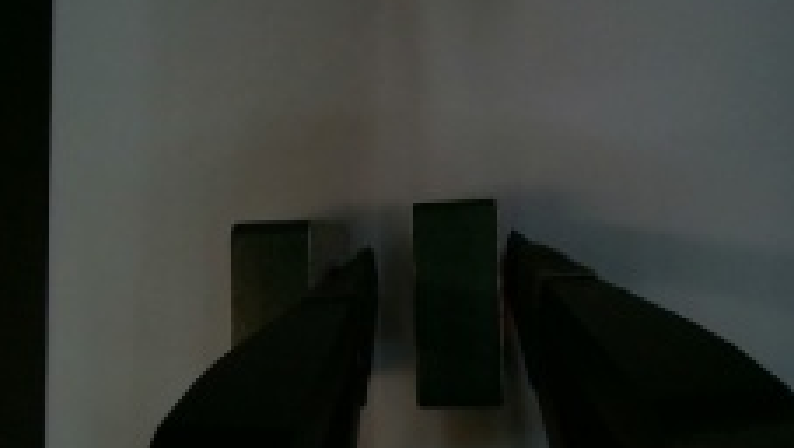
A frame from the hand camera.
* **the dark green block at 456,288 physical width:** 2cm
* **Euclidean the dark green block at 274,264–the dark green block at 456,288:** 4cm
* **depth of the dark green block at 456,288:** 13cm
